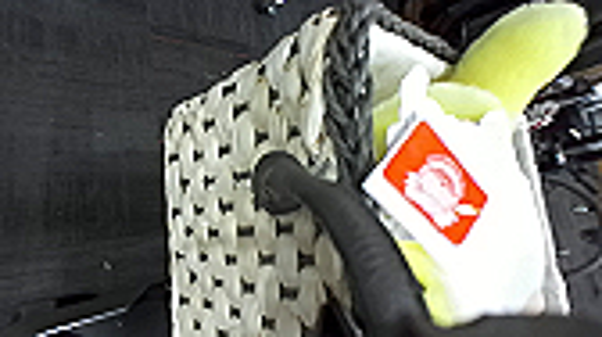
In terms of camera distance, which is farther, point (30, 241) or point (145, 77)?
point (145, 77)

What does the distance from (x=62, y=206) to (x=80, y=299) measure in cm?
21.1

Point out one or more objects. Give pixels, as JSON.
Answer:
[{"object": "basket", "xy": [241, 224]}]

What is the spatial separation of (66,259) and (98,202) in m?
0.141

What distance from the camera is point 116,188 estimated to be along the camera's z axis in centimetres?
79.9

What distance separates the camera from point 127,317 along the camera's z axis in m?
0.526

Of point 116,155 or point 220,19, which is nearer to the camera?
point 116,155

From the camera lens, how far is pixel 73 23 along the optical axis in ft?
2.712

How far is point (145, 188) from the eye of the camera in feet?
2.758

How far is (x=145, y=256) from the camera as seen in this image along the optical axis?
801mm

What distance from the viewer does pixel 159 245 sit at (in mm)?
829

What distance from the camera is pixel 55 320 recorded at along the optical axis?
0.520 m

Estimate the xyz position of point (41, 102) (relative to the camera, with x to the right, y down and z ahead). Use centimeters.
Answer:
(-59.5, -17.5, 74.2)

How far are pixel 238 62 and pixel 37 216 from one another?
29.44 inches

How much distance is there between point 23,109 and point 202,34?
0.564 metres

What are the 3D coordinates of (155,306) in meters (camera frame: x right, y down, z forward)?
(-0.246, 0.226, 0.559)

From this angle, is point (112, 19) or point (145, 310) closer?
point (145, 310)

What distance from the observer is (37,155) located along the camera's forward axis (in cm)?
71.5
